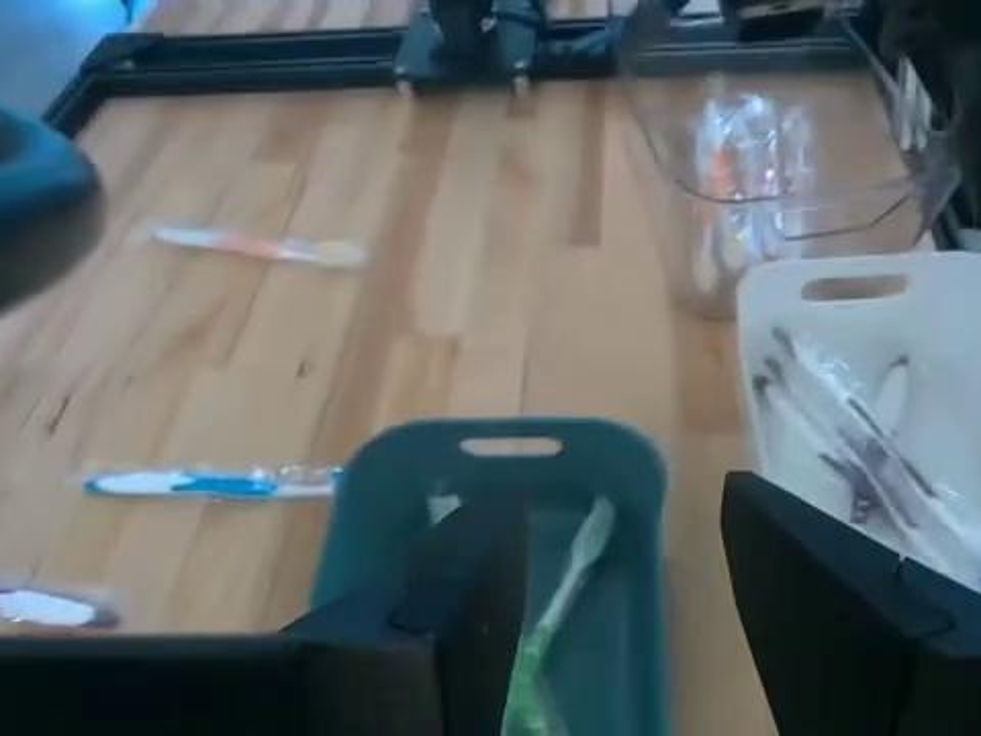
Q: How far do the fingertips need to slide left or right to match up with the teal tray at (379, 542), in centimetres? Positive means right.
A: -10.2
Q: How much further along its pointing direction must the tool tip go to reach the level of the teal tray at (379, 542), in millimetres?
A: 164
